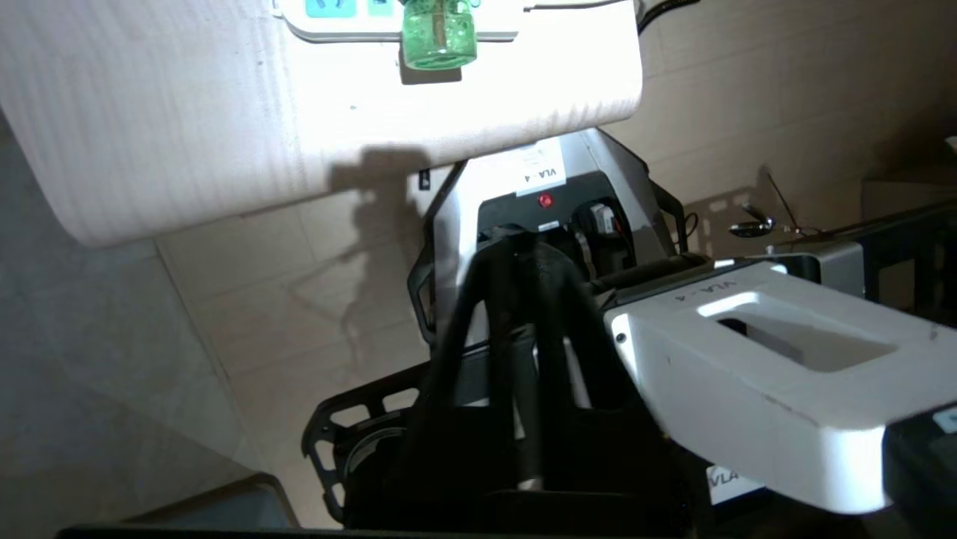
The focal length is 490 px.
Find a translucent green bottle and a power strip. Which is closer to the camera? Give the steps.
Translucent green bottle: at (439, 47), depth ≈ 28.6 cm
Power strip: at (357, 25), depth ≈ 33.1 cm
Compare the depths: 28.6 < 33.1
Closer to the camera: translucent green bottle
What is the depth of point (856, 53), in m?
1.205
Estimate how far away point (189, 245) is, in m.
1.068
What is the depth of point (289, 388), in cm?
123.8
